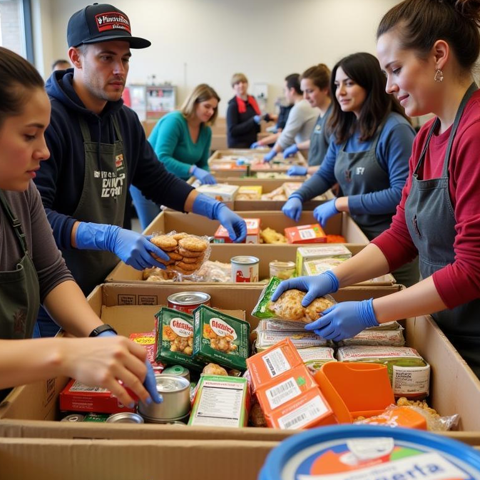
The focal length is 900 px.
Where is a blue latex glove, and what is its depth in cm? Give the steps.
Pixel: (120, 244)
Edge pixels: (77, 229), (168, 260)
Size in the image = sqrt((168 - 77)**2 + (260 - 229)**2) = 96 px
True size ~ 24.8 cm
Distance from the camera = focal length * true size / size in the image = 900 * 24.8 / 96 = 232.5 cm
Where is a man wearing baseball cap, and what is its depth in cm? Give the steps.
Pixel: (106, 158)
Edge pixels: (88, 6), (106, 275)
Size in the image = sqrt((106 - 88)**2 + (275 - 6)**2) = 270 px
True size ~ 71.6 cm
Distance from the camera = focal length * true size / size in the image = 900 * 71.6 / 270 = 238.7 cm
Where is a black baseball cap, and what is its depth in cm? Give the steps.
Pixel: (101, 27)
Edge pixels: (67, 22), (149, 40)
Size in the image = sqrt((149 - 67)**2 + (40 - 22)**2) = 84 px
True size ~ 21.4 cm
Distance from the camera = focal length * true size / size in the image = 900 * 21.4 / 84 = 229.3 cm
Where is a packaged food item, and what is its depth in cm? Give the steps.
Pixel: (397, 366)
Edge pixels: (340, 347), (430, 383)
Size in the image = sqrt((430 - 340)**2 + (383 - 347)**2) = 97 px
True size ~ 20.2 cm
Distance from the camera = focal length * true size / size in the image = 900 * 20.2 / 97 = 187.4 cm
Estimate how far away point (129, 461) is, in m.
1.496
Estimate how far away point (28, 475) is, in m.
1.507
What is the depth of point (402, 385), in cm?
187.7
